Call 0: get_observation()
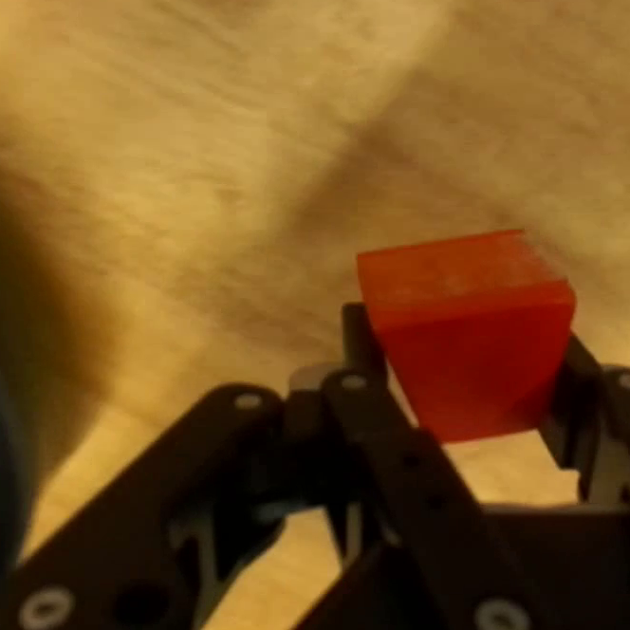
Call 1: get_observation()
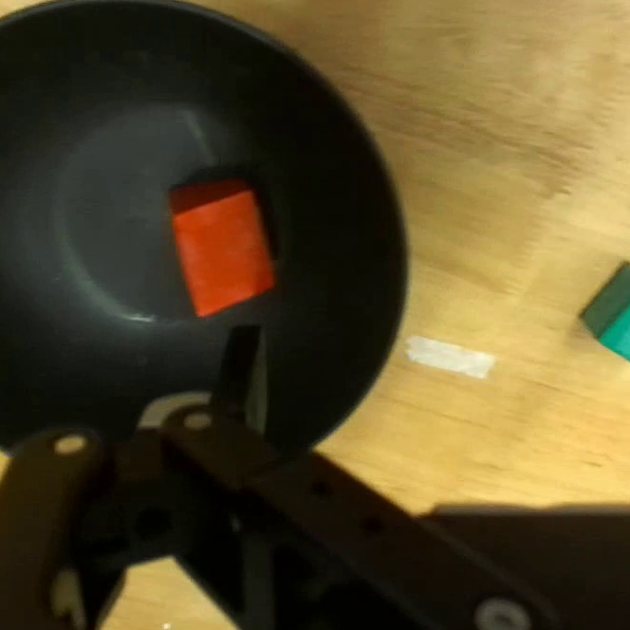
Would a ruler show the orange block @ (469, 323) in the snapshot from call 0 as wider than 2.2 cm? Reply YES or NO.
YES
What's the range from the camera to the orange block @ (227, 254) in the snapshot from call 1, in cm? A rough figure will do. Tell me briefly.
26 cm.
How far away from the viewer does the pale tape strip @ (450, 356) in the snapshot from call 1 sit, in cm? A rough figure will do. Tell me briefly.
Looks like 31 cm.
